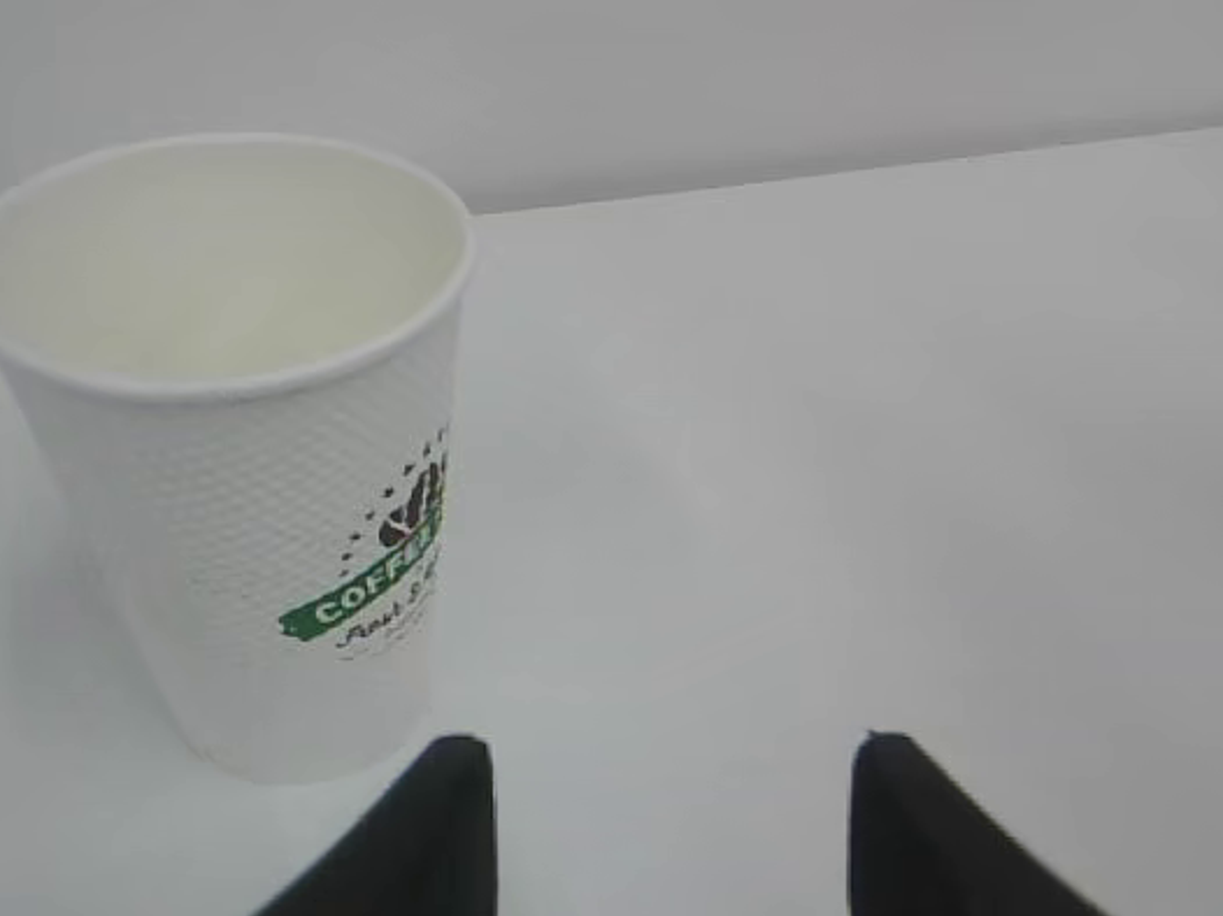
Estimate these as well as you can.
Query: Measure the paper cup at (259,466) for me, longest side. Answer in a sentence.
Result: In the real world, the longest dimension of the paper cup at (259,466) is about 11.2 cm.
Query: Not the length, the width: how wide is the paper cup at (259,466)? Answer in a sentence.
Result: The width across the paper cup at (259,466) works out to 7.0 cm.
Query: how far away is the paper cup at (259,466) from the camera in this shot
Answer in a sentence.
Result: From where the picture was taken, the paper cup at (259,466) is about 17.9 cm away.
